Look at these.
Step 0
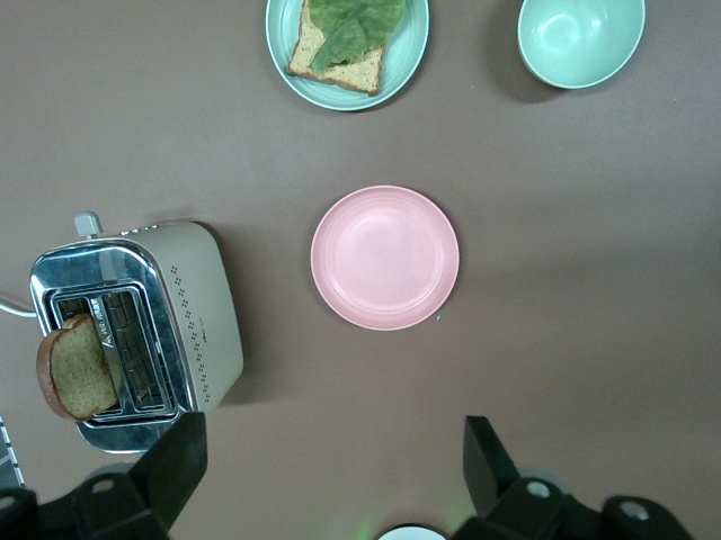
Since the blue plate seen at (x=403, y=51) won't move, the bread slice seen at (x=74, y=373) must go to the right in the image to meet it.
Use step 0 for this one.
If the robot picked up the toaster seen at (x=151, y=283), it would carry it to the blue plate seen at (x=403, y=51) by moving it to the right in the frame.
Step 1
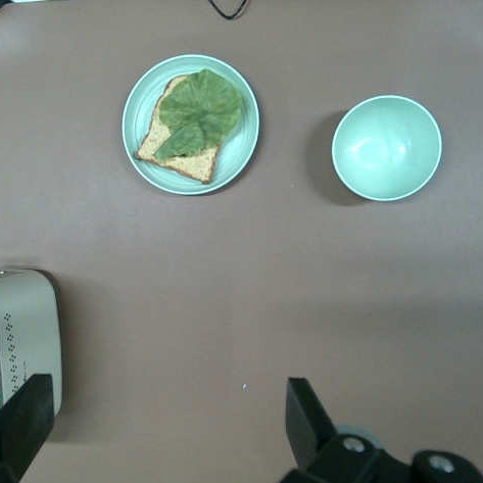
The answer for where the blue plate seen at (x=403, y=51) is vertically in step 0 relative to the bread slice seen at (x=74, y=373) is up.
